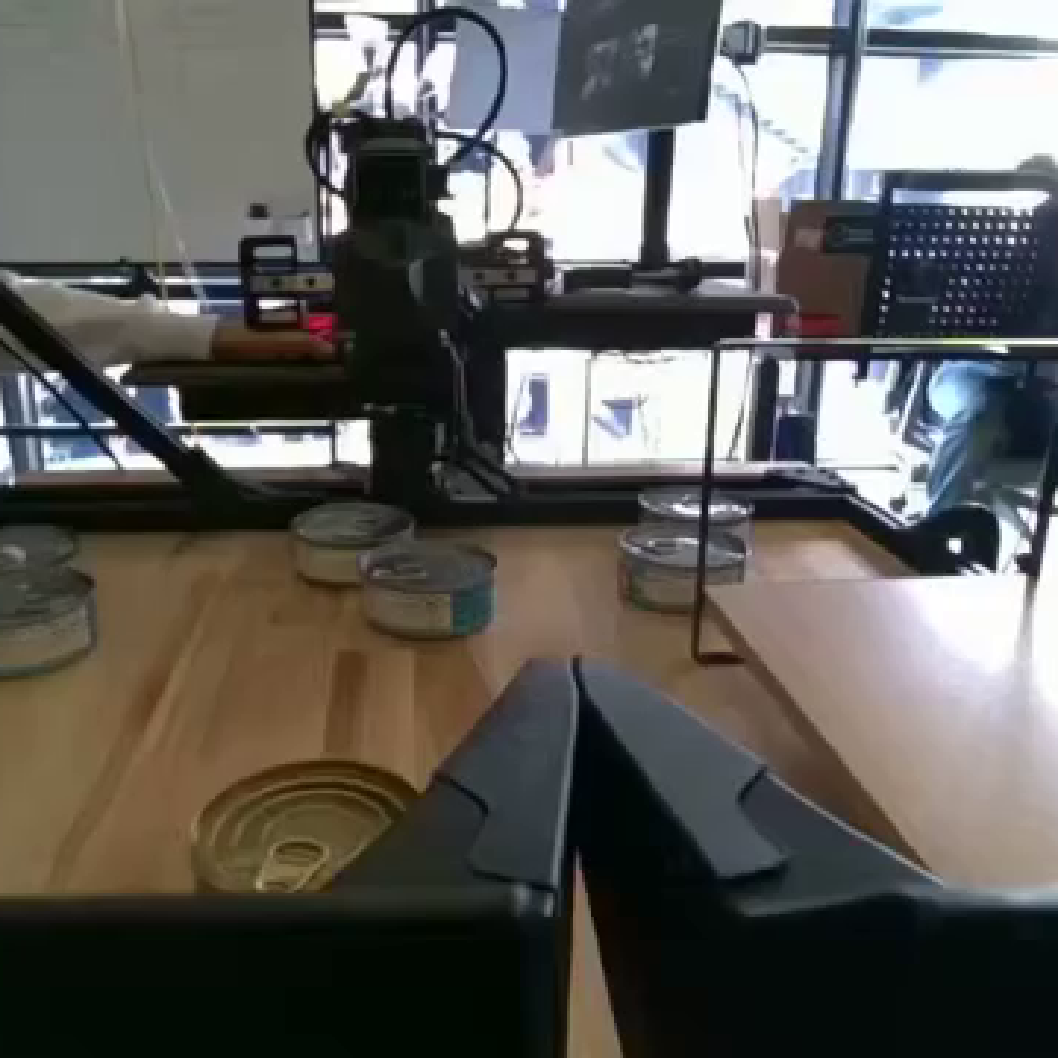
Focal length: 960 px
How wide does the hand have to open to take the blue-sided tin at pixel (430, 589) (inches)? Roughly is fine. approx. 3 inches
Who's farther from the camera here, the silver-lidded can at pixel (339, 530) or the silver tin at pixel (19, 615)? the silver-lidded can
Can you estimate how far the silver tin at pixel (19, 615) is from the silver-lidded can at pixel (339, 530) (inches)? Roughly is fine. approx. 9 inches
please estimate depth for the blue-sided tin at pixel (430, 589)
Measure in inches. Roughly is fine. approx. 22 inches
